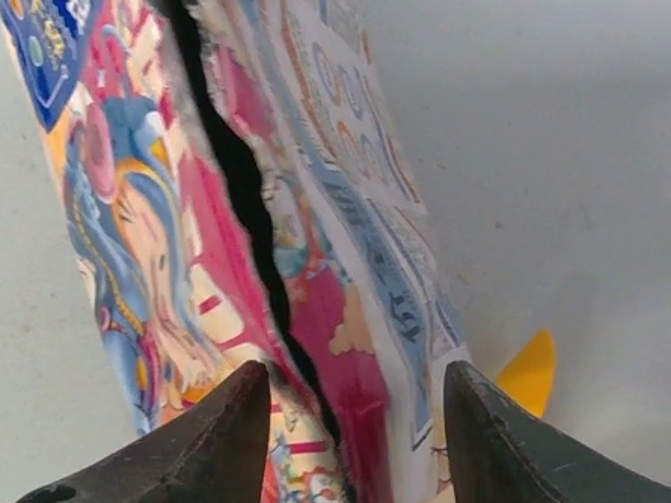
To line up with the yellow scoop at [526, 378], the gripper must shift right.
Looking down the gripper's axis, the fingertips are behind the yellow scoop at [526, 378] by 134 mm.
